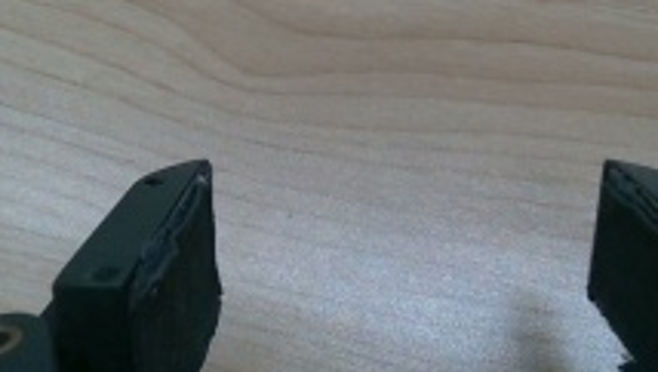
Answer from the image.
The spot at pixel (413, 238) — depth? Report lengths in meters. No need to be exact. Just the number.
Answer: 0.13
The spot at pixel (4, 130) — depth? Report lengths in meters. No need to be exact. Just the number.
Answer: 0.15
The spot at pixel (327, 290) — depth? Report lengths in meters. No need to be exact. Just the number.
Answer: 0.13
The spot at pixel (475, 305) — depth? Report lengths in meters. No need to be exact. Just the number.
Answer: 0.12
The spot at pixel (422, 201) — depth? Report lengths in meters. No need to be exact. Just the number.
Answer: 0.13
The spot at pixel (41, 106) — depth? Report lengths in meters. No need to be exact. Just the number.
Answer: 0.15
